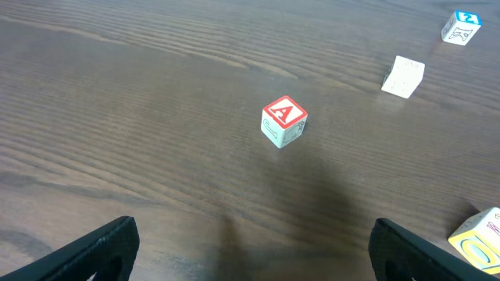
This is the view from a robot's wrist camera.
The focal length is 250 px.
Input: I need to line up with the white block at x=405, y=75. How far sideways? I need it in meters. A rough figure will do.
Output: 0.16 m to the right.
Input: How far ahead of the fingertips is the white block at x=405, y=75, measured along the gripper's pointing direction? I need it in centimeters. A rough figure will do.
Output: 20 cm.
